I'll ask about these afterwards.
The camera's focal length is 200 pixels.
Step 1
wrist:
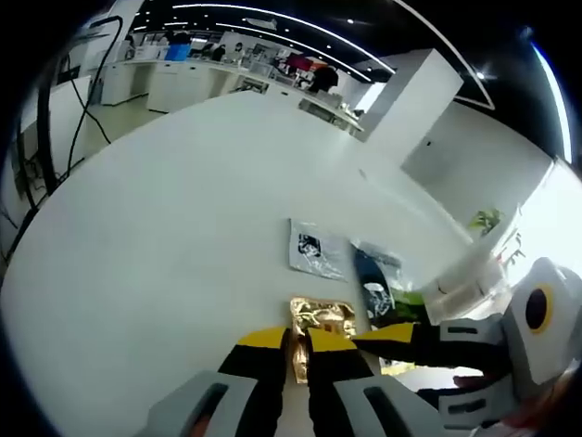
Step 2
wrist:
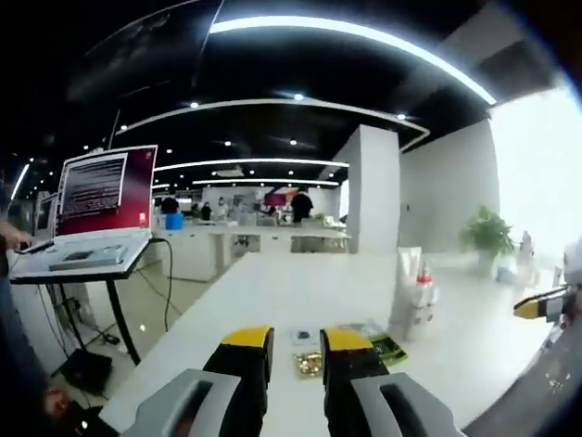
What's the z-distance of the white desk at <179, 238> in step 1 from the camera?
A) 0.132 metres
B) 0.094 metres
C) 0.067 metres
A
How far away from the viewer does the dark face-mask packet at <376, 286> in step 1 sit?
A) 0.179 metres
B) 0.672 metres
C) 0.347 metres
A
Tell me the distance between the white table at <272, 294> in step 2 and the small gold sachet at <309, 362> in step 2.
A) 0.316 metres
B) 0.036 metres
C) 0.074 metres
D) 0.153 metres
A
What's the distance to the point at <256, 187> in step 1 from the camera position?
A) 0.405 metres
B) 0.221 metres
B
